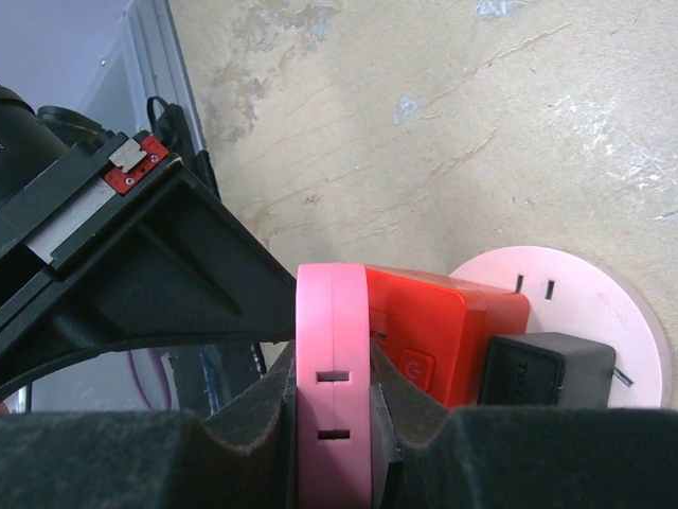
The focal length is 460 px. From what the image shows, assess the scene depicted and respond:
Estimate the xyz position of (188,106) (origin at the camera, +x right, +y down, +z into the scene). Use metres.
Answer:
(-0.145, -0.142, 0.442)

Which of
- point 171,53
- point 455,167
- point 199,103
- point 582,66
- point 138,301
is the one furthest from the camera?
point 171,53

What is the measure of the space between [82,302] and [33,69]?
581 mm

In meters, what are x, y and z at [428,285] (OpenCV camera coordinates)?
(0.032, 0.011, 0.165)

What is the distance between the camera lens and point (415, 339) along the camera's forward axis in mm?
167

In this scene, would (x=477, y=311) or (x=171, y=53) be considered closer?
(x=477, y=311)

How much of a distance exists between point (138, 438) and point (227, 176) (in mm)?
378

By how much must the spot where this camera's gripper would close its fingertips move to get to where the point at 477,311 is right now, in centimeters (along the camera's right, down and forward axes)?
(5.1, -0.8, 1.8)

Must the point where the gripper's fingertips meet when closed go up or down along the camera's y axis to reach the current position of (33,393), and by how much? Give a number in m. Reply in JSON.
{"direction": "down", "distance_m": 0.165}

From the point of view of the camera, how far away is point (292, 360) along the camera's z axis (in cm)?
11.2

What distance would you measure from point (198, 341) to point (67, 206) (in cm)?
6.0

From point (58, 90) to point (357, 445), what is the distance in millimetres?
693

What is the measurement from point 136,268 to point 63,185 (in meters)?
0.03

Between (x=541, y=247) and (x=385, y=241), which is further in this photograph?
(x=385, y=241)

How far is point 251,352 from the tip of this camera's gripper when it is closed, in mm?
215

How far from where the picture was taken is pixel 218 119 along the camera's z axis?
410mm

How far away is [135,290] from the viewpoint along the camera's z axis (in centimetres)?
15.5

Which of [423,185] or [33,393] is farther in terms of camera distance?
[33,393]

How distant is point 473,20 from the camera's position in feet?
0.83

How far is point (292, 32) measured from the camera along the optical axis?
1.159 feet

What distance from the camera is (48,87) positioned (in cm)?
60.6

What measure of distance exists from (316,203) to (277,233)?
0.143 feet

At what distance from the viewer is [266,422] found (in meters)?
0.07

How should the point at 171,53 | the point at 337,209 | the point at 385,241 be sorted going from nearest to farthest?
the point at 385,241 → the point at 337,209 → the point at 171,53

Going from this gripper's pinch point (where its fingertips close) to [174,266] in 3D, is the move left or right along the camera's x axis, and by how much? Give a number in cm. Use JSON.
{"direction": "left", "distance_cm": 5.5}

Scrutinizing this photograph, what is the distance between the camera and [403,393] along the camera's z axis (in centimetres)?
9.1

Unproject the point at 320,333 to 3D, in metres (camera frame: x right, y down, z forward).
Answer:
(-0.004, 0.018, 0.103)
